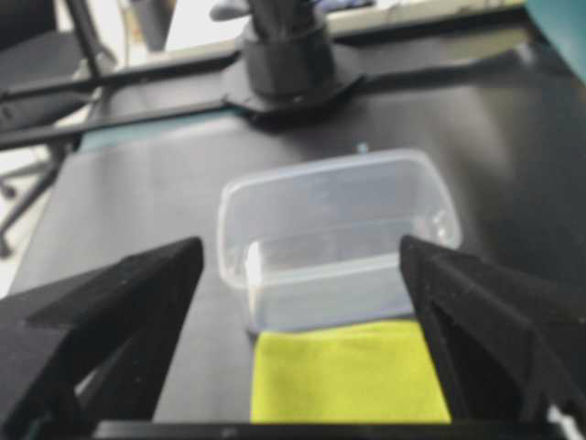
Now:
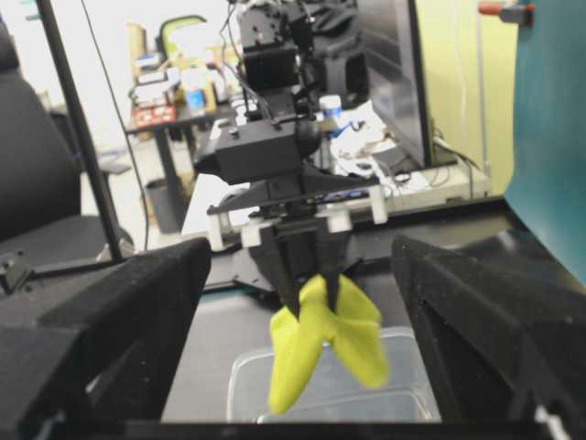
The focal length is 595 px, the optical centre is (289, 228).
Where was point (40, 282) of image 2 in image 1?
[17, 105]
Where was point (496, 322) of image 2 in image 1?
on the gripper
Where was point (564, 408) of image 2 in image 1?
on the gripper
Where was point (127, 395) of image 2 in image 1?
on the gripper
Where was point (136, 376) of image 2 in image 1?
on the gripper
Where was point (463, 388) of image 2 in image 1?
on the gripper
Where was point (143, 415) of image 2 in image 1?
on the gripper
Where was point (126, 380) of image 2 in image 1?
on the gripper
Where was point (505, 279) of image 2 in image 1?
on the gripper
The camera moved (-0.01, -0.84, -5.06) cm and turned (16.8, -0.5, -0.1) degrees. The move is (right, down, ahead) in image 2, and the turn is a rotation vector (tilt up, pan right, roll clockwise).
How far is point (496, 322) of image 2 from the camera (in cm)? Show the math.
Same point in image 1: it moves with the camera, so can't triangulate
Estimated depth ≈ 10.0 cm
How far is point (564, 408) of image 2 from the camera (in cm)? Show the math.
Same point in image 1: it moves with the camera, so can't triangulate
Estimated depth ≈ 8.0 cm
